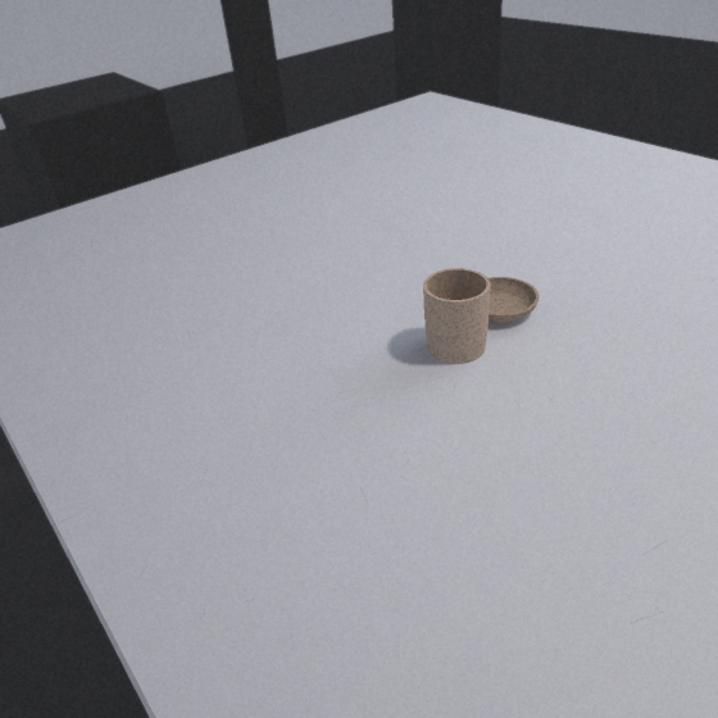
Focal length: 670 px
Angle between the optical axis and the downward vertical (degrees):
54
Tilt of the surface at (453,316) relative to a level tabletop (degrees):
89
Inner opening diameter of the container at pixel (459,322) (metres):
0.037
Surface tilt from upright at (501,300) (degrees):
90
